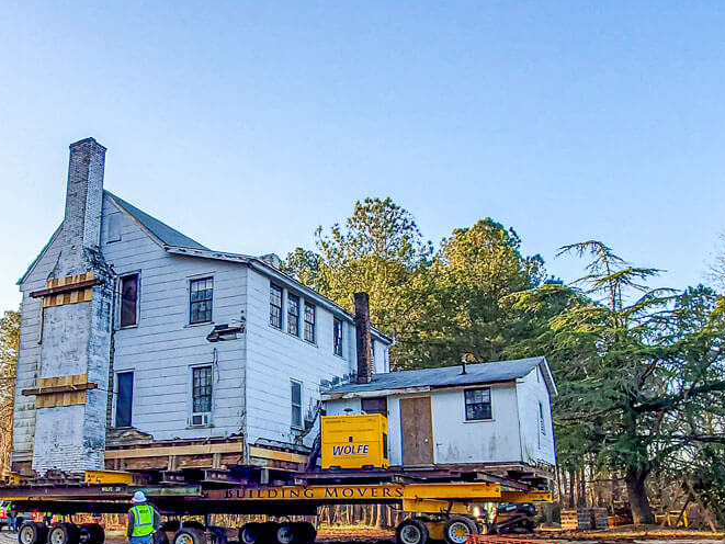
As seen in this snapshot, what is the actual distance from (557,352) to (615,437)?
521 cm

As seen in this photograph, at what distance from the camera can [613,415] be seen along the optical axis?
34283 millimetres

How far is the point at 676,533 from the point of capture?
81.0 ft

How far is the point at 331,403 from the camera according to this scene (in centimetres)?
2565

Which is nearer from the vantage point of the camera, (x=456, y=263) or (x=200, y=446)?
(x=200, y=446)

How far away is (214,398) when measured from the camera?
21464 millimetres

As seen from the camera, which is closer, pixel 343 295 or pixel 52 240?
pixel 52 240

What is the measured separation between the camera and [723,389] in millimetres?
32434

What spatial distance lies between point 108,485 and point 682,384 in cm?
2445

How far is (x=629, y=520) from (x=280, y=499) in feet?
65.6

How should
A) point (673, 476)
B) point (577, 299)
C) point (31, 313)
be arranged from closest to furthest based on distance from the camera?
point (31, 313)
point (673, 476)
point (577, 299)

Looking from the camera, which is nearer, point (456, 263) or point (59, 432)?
point (59, 432)

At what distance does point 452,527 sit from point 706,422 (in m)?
18.7

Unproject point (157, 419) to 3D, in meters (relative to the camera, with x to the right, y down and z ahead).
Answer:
(-5.92, 4.27, 22.37)

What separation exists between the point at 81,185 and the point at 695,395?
25792 mm

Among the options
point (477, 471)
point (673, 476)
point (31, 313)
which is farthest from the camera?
point (673, 476)

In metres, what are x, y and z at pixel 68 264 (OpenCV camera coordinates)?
(-9.09, -0.20, 24.29)

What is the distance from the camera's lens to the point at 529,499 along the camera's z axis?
72.5ft

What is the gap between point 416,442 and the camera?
24095 millimetres

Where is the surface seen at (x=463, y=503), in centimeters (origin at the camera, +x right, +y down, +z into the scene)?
(266, 611, 2018)

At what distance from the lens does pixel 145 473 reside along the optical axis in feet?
70.5

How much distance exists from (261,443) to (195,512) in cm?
349

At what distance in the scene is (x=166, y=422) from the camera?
22172 millimetres
